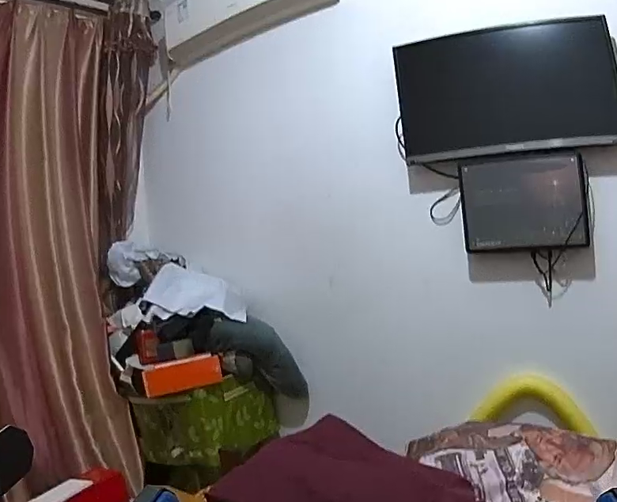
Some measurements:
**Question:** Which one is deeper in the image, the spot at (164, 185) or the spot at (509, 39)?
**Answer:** The spot at (164, 185)

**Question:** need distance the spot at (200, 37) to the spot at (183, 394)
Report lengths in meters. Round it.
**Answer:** 1.5 metres

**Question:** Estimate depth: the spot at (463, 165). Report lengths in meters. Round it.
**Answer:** 1.5 metres

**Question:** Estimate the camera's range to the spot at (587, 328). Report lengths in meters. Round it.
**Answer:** 1.3 metres

